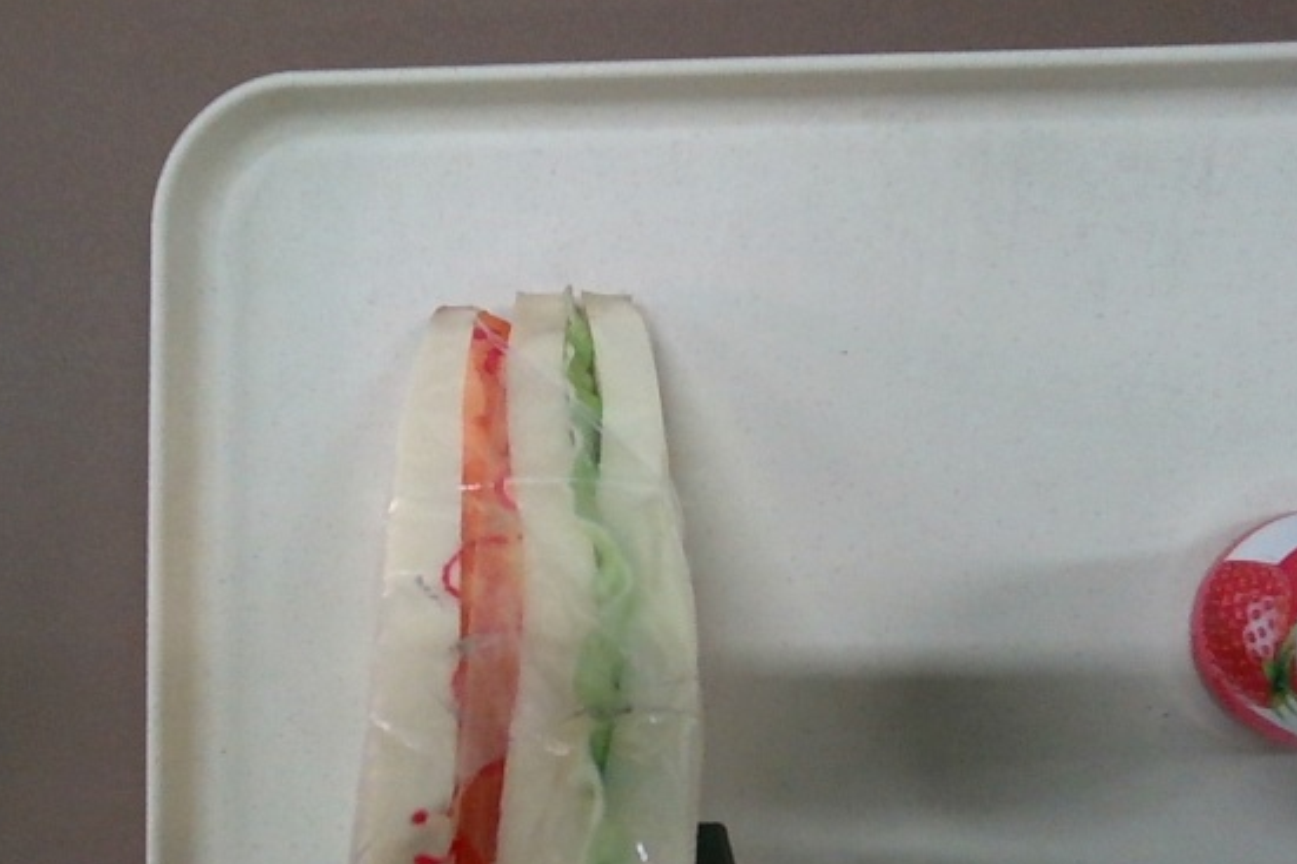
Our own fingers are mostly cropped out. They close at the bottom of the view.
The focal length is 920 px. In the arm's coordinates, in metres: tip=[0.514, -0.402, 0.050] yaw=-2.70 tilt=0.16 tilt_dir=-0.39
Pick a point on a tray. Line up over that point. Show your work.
Tray: pixel (1003, 314)
Where the gripper would land: (542, 826)
Error right in the picture ≈ 0.094 m
Error up in the picture ≈ 0.097 m
Picture right, in the arm's axes = (cos(yaw), sin(yaw)) = (cos(-2.70), sin(-2.70)) = (-0.904, -0.427)
Picture up, in the arm's axes = (-sin(yaw), cos(yaw)) = (0.427, -0.904)
Move = error right × picture right + error up × picture up = 0.094 × (-0.904, -0.427) + 0.097 × (0.427, -0.904) = (-0.044, -0.128) m
Target = tip + move = (0.514, -0.402) + (-0.044, -0.128) = (0.470, -0.530) m
Length of the move = √((-0.044)² + (-0.128)²) = 0.135 m
Lined up to begin with (within 0.02 m)? 0.135 ≥ 0.02, so no
